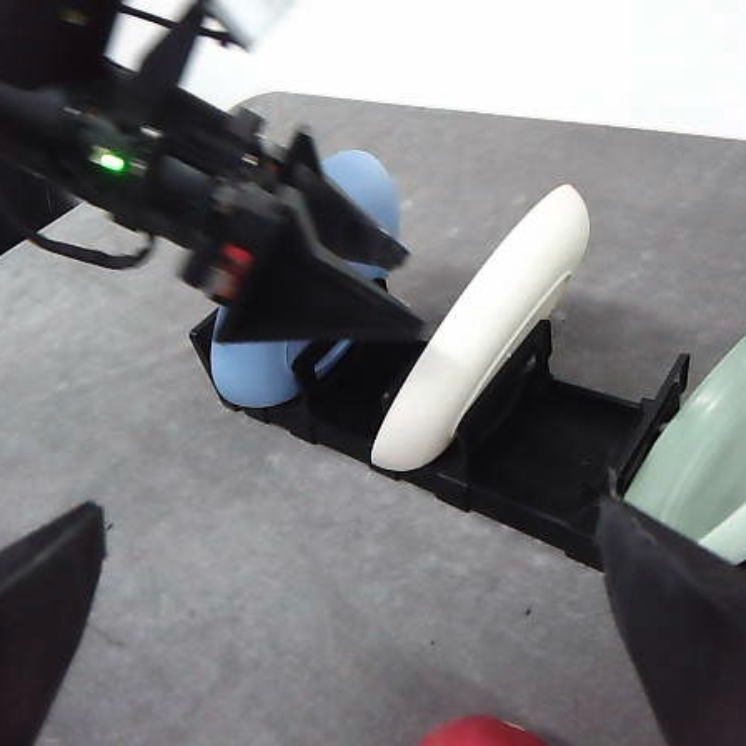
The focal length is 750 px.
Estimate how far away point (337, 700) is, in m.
0.409
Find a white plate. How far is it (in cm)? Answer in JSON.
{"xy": [517, 287], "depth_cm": 35.9}
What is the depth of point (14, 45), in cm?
28.5
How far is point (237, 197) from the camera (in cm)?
30.9
